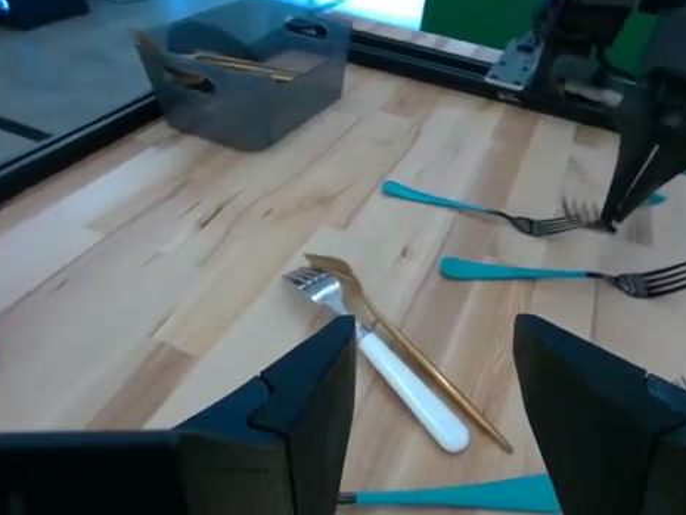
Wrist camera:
Determine the axial distance between the fingertips and the blue-handled metal fork at pixel <537, 227>. I need it in mm. Return JSON.
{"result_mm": 300}
Q: how far are the fingertips from the dark grey plastic bin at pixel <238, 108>? I need it in mm. Return JSON.
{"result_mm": 383}
Tell me the sideways offset of the blue-handled metal fork at pixel <537, 227> relative to the end effector. I need it in mm. Return JSON. Use signs: + is right.
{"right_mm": 114}
